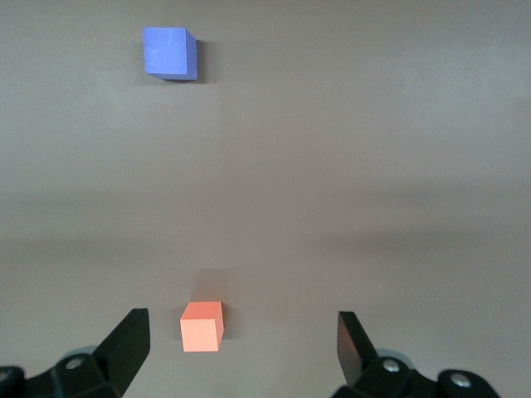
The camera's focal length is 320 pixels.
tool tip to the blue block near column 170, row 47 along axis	31 cm.
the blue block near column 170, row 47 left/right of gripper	Left.
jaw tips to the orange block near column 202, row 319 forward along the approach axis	36 cm.
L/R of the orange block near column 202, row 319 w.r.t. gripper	Left.
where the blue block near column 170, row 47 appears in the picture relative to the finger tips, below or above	Above.
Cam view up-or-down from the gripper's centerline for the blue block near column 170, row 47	Up.
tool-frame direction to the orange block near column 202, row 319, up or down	Down.
